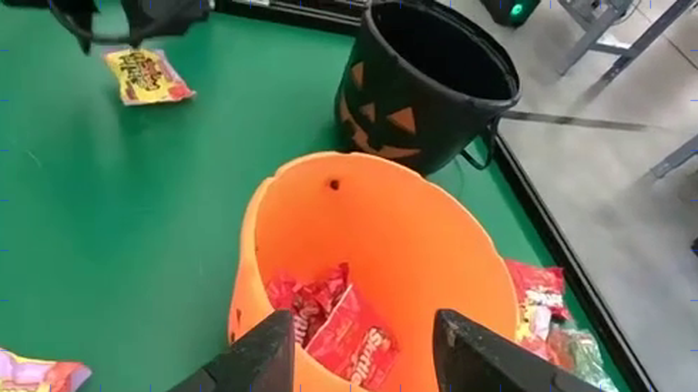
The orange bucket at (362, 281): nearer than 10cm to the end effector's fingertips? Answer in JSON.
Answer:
{"value": false}
